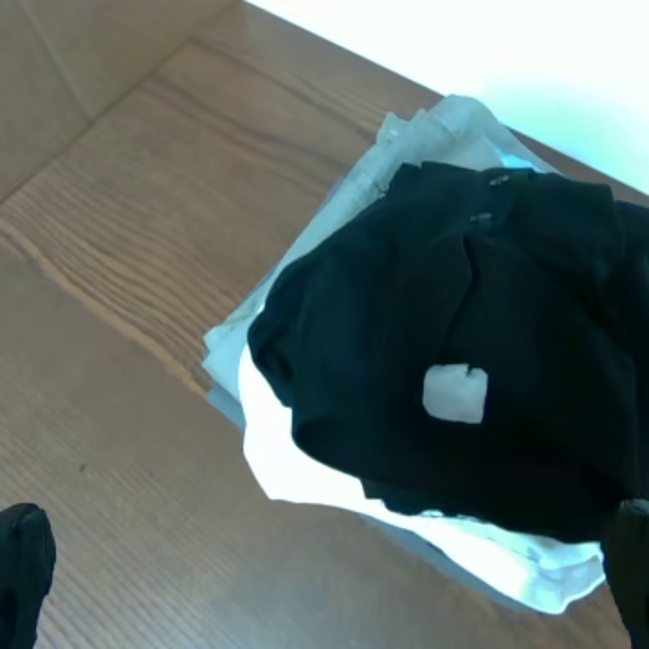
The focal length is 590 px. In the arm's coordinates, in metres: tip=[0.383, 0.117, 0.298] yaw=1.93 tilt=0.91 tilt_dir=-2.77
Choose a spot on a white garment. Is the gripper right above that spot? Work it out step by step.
White garment: pixel (545, 570)
Spot straight below the gripper: (334, 592)
Error right in the picture ≈ 0.109 m
Error up in the picture ≈ 0.009 m
Picture right, in the arm's axes = (cos(yaw), sin(yaw)) = (cos(1.93), sin(1.93)) = (-0.352, 0.936)
Picture up, in the arm's axes = (-sin(yaw), cos(yaw)) = (-0.936, -0.352)
Move = error right · picture right + error up · picture up = 0.109 · (-0.352, 0.936) + 0.009 · (-0.936, -0.352) = (-0.047, 0.099) m
Target = tip + move = (0.383, 0.117) + (-0.047, 0.099) = (0.336, 0.216) m
Distance to move = √((-0.047)² + 0.099²) = 0.110 m
Lined up (within 0.02 m)? 0.110 ≥ 0.02, so no
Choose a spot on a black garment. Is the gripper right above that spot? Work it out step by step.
Black garment: pixel (480, 273)
Spot straight below the gripper: (334, 592)
Error right in the picture ≈ 0.071 m
Error up in the picture ≈ 0.138 m
Picture right, in the arm's axes = (cos(yaw), sin(yaw)) = (cos(1.93), sin(1.93)) = (-0.352, 0.936)
Picture up, in the arm's axes = (-sin(yaw), cos(yaw)) = (-0.936, -0.352)
Move = error right · picture right + error up · picture up = 0.071 · (-0.352, 0.936) + 0.138 · (-0.936, -0.352) = (-0.154, 0.018) m
Target = tip + move = (0.383, 0.117) + (-0.154, 0.018) = (0.229, 0.135) m
Distance to move = √((-0.154)² + 0.018²) = 0.155 m
Lined up (within 0.02 m)? 0.155 ≥ 0.02, so no
